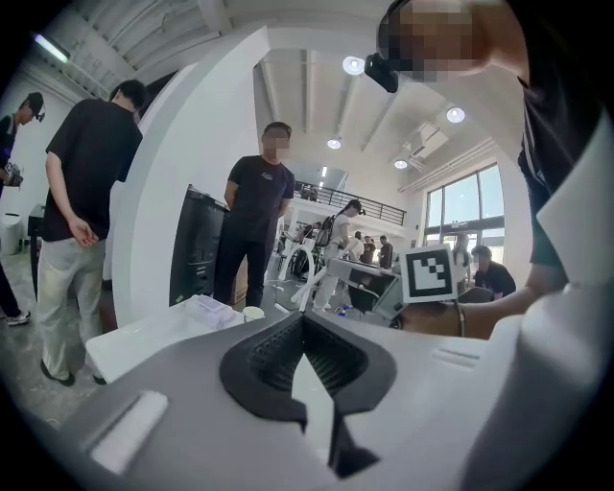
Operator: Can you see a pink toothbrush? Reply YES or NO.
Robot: NO
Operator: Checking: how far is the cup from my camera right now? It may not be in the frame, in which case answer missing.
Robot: 45 cm
